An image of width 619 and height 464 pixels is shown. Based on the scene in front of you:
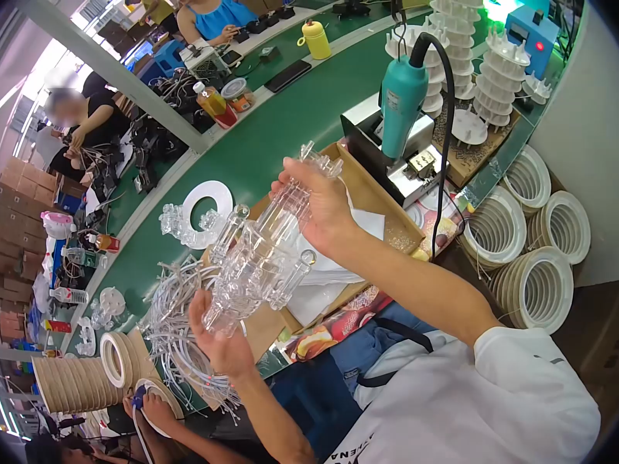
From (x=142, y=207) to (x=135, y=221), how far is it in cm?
5.7

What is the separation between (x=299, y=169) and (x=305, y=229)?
3.00 inches

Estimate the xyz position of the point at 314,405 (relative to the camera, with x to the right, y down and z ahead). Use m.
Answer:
(0.030, 0.811, 0.896)

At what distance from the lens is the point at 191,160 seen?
676 mm

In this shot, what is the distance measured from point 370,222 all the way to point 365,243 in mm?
197

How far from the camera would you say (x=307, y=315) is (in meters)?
0.45

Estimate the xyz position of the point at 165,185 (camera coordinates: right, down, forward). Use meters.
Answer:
(-0.479, -0.152, 0.677)

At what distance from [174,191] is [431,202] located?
73.9 cm

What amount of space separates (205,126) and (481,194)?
83.1 cm

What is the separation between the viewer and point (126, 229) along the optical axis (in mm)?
698

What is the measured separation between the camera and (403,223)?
0.44 meters

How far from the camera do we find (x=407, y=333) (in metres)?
0.45

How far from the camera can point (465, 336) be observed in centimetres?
24.5

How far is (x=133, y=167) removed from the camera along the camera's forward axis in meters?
0.82

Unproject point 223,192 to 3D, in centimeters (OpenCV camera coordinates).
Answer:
(-22.8, -10.4, 59.8)

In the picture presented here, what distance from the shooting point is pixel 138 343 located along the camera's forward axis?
58.0 cm

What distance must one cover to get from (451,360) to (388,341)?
21.5 centimetres

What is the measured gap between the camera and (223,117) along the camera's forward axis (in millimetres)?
630
